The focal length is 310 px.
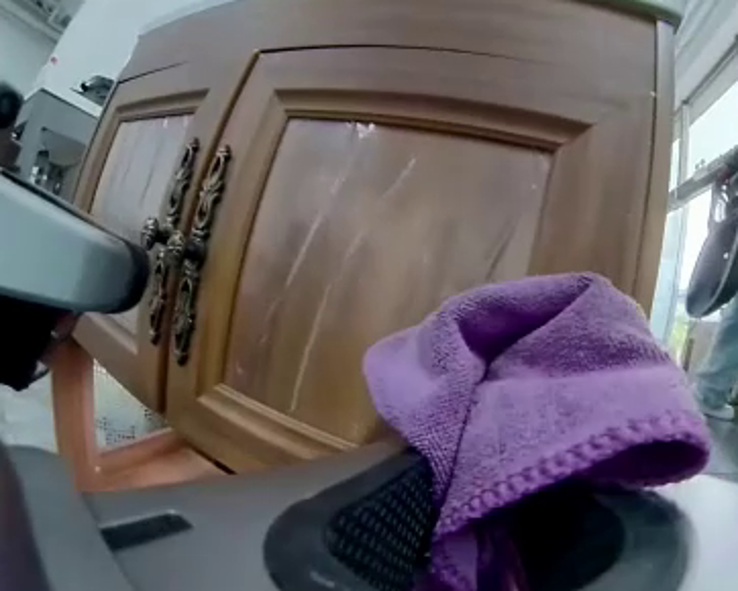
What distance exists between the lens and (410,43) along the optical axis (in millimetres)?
160

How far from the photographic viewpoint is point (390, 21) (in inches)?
6.60

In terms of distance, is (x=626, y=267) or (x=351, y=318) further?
(x=351, y=318)

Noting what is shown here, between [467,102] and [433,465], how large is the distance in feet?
0.55

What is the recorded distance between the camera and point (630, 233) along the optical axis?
10.6 centimetres

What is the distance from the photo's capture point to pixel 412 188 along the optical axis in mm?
159

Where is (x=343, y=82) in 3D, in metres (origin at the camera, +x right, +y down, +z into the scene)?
(-0.023, -0.131, 0.175)

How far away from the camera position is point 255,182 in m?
0.20

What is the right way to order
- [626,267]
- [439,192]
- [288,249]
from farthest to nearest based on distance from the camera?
[288,249]
[439,192]
[626,267]

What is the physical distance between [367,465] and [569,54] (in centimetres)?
22.0

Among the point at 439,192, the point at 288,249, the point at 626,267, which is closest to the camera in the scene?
the point at 626,267

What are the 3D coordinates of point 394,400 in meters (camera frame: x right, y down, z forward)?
(0.007, 0.034, 0.100)

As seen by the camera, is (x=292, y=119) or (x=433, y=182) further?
(x=292, y=119)

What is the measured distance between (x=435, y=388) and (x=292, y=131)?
0.18 metres

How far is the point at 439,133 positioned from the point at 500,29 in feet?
0.27

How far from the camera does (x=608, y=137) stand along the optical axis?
111mm

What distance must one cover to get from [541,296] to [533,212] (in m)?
0.06

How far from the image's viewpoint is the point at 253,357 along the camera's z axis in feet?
0.64

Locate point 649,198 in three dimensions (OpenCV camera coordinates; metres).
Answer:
(0.129, -0.048, 0.101)

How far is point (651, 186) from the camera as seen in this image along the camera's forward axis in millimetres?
101

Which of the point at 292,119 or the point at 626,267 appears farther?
the point at 292,119

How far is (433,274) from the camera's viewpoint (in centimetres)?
15.2

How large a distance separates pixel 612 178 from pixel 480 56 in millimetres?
105
